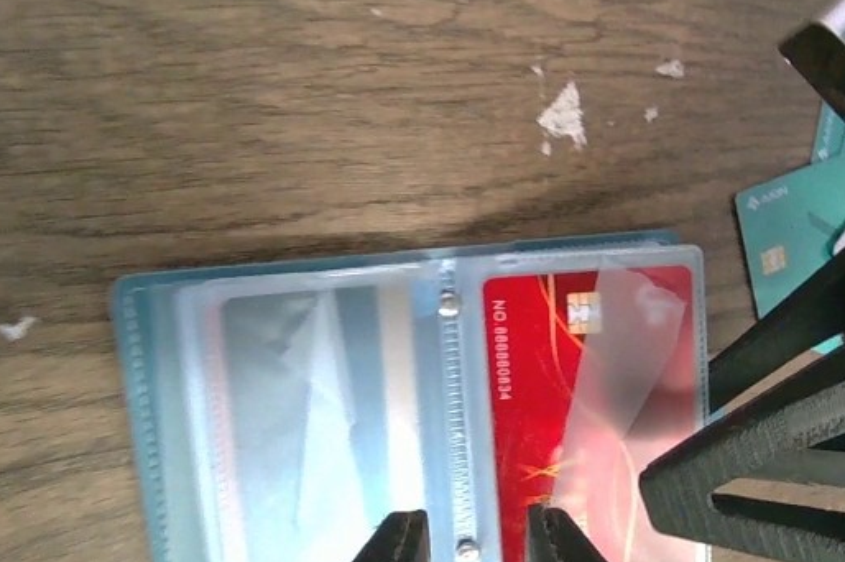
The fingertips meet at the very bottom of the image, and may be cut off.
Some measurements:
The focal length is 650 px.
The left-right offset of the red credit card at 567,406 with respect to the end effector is 0.024m to the right.
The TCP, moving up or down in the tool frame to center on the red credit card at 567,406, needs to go 0.023m down.
